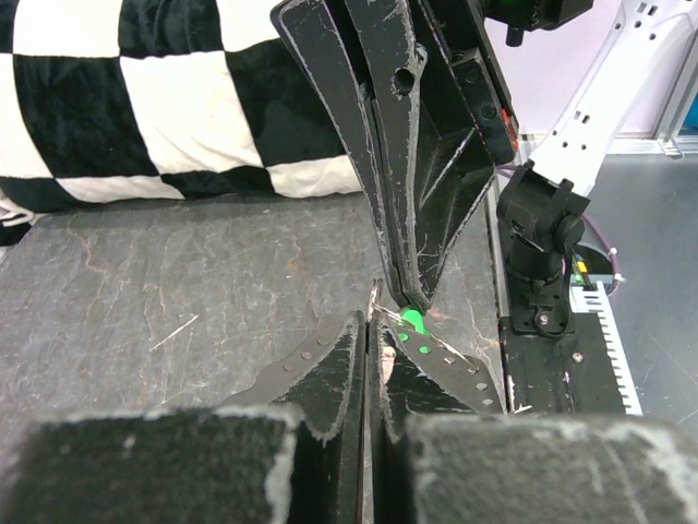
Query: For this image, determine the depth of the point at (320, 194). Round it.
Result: It's 0.71 metres away.
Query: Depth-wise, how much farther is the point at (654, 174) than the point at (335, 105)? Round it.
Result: Roughly 0.51 metres.
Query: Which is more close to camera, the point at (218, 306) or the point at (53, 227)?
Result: The point at (218, 306).
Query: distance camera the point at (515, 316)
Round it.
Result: Approximately 0.53 metres.
